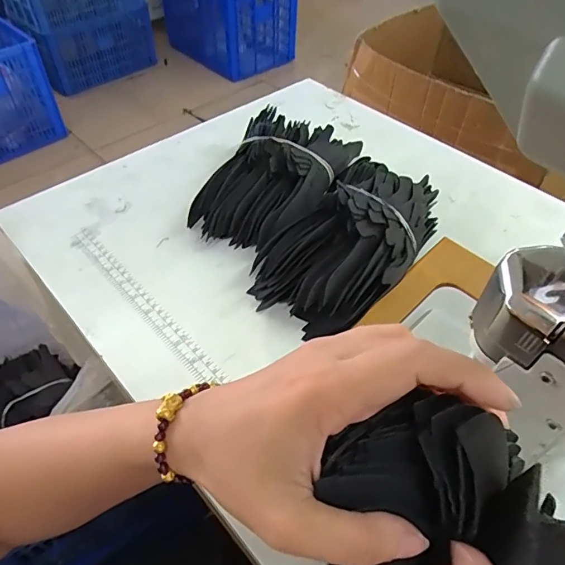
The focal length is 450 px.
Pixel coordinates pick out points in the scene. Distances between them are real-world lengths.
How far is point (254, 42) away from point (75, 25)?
86.9 centimetres

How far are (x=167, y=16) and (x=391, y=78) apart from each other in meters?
1.80

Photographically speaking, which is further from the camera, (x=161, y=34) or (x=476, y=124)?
(x=161, y=34)

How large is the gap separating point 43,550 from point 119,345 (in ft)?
1.34

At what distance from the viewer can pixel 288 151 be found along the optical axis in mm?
478

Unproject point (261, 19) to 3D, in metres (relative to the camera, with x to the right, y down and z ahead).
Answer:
(-0.107, -1.345, 2.287)

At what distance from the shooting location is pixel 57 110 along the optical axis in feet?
7.24

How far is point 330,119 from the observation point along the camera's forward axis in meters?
0.69

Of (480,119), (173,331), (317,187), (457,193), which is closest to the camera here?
(173,331)

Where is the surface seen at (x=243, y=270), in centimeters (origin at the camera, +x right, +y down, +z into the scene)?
(-4.2, -1.3, 47.9)

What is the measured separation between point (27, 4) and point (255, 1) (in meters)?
1.04

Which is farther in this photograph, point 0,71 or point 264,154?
point 0,71

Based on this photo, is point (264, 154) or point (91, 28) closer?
point (264, 154)

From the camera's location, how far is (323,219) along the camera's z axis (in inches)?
16.82

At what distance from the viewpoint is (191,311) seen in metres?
0.44

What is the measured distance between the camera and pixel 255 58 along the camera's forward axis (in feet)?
7.80

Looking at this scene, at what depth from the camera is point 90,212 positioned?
1.758ft

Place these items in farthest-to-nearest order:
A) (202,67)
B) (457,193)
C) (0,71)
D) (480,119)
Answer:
1. (202,67)
2. (0,71)
3. (480,119)
4. (457,193)

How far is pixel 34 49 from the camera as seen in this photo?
5.983 feet

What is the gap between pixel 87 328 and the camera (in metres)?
0.43

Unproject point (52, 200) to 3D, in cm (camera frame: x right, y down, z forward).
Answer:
(-28.2, -10.1, 54.9)

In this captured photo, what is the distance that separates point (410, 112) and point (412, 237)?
0.84 meters

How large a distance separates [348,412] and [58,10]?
252.8cm
